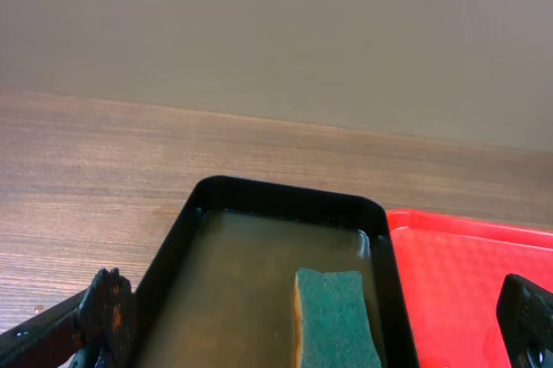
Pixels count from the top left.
Gripper vs the green sponge in the camera picture: move up or move down to point straight at it?

down

how far left or right do the fingers have to go to be in line with the green sponge
[millimeters]

12 millimetres right

How much approach distance remains between the fingertips and the green sponge, in millimeters?

approx. 95 millimetres

